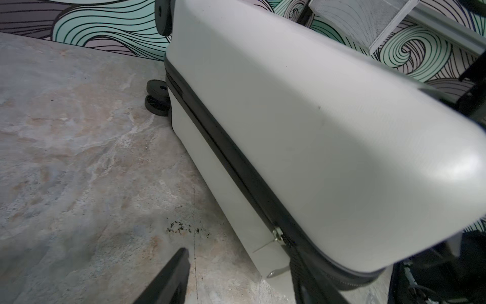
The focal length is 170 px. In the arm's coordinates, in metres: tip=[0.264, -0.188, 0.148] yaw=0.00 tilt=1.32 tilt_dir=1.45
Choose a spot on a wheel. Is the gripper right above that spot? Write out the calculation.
Wheel: at (157, 91)
Going straight down, the gripper lands at: (184, 298)
Error right in the picture: about -0.125 m
Error up in the picture: about 0.268 m
Picture right, in the arm's axes = (cos(yaw), sin(yaw)) = (cos(0.00), sin(0.00)) = (1.000, 0.000)
Picture up, in the arm's axes = (-sin(yaw), cos(yaw)) = (0.000, 1.000)
Move = error right * picture right + error up * picture up = -0.125 * (1.000, 0.000) + 0.268 * (0.000, 1.000) = (-0.125, 0.268) m
New position = tip + move = (0.264, -0.188) + (-0.125, 0.268) = (0.139, 0.080) m
Length of the move = sqrt((-0.125)^2 + 0.268^2) = 0.296 m
Lined up (within 0.02 m)? 0.296 >= 0.02, so no
